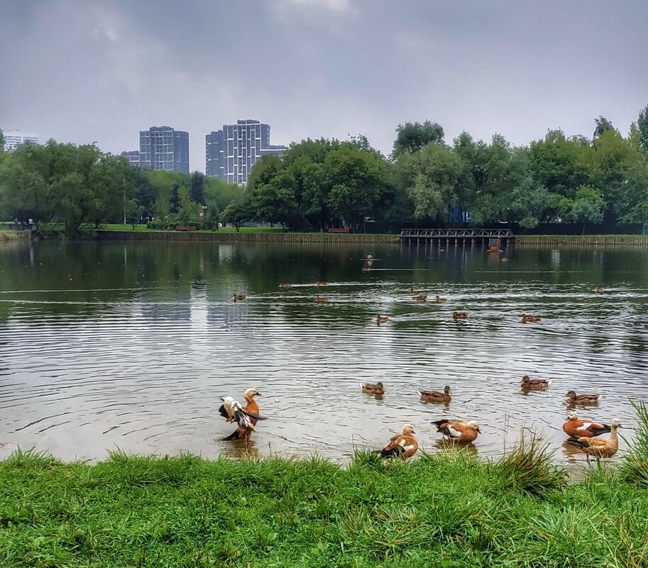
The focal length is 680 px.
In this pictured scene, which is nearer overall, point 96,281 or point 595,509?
point 595,509

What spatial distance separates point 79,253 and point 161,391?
52814mm

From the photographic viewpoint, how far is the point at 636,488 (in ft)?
25.6

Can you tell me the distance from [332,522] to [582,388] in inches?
430

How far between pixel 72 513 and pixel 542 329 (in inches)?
782

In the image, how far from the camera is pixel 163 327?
23.6 metres

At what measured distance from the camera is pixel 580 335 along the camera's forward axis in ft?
74.6

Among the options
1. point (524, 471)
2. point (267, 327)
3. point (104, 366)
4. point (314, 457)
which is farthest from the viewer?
point (267, 327)

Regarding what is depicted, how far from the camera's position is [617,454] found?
1128 centimetres

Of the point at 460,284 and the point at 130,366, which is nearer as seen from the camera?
the point at 130,366

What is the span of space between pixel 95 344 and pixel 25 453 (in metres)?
10.3

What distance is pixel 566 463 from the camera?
10.9 metres

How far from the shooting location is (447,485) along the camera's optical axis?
7715 millimetres

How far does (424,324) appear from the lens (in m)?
25.0

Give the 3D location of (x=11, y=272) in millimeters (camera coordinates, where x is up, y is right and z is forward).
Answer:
(722, -19864, 43031)

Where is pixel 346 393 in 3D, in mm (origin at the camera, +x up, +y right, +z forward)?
(-2441, 507, 15109)

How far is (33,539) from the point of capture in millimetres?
6406

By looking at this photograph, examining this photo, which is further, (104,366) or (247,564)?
(104,366)

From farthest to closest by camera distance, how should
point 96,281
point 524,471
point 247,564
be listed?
1. point 96,281
2. point 524,471
3. point 247,564

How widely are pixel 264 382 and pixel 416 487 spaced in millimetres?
8742

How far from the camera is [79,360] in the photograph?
59.5 ft

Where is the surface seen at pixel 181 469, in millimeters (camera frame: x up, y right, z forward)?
(-2366, -1816, 8609)

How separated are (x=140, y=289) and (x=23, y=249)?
135ft
